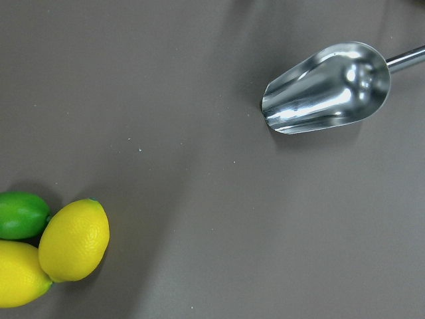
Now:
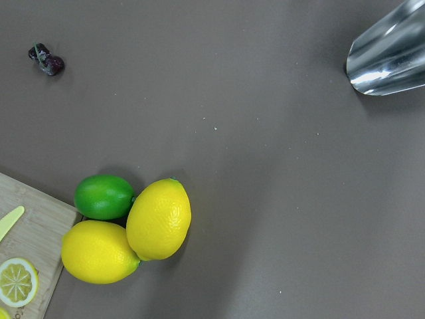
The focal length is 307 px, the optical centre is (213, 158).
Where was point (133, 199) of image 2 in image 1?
[48, 219]
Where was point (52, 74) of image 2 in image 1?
out of view
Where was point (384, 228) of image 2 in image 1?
[284, 249]
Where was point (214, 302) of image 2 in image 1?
out of view
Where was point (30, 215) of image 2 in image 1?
out of view
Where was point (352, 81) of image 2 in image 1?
[266, 118]
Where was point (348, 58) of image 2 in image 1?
[264, 97]
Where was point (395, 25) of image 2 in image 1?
[304, 73]
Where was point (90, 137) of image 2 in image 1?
[3, 149]
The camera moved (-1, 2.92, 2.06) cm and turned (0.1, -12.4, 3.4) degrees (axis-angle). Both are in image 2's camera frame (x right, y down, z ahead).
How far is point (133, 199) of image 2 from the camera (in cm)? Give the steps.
Match in image 1: (48, 219)
Lens distortion: small
With the camera's turn undone = (48, 219) rotated by (-0.1, 12.4, -3.4) degrees = (129, 221)
Disparity in y = 221 − 199 = 22 px
Pixels from centre = 221 − 158 = 63 px
Depth = (focal length × move down − pixels from centre × move ahead) ÷ disparity = (307 × 2.92 − 63 × 2.06) ÷ 22 = (896.44 − 129.78) ÷ 22 = 766.66 ÷ 22 = 34.8 cm
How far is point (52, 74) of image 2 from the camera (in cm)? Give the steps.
Match in image 1: out of view, so can't triangulate
Depth by eye ≈ 40.9 cm
